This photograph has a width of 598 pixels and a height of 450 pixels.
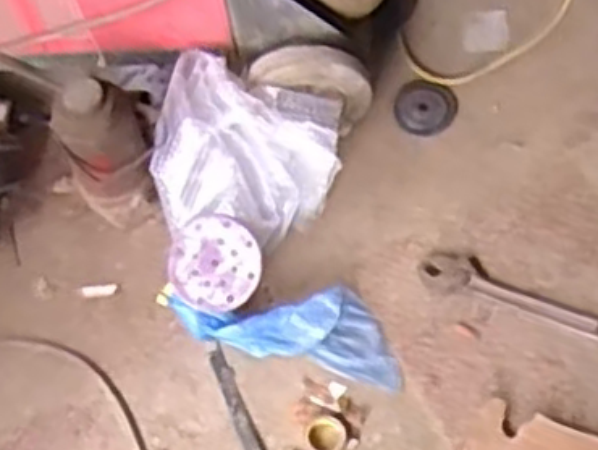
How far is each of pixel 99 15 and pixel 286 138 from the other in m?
0.321

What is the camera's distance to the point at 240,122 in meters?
1.516

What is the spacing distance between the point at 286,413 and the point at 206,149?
1.311ft

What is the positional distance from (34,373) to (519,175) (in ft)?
2.615

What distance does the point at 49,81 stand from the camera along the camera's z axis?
1672 mm

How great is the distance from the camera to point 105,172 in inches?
60.38

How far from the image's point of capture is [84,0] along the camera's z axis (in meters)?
1.498

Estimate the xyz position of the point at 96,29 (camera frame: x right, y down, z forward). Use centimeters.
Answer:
(-29.9, -28.6, 155.5)

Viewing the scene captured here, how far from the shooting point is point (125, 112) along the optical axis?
1.488 m

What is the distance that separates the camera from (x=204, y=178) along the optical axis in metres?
1.549

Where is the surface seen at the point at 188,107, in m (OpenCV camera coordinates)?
(-0.163, -0.171, 1.546)

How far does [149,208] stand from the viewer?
1630 mm

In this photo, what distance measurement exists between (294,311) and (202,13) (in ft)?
1.472

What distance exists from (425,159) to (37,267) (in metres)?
0.628

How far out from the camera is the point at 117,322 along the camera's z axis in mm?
1573

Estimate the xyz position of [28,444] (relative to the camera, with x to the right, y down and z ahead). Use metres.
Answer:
(-0.391, 0.316, 1.500)

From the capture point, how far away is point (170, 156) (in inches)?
61.46

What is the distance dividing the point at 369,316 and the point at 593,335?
0.322 meters
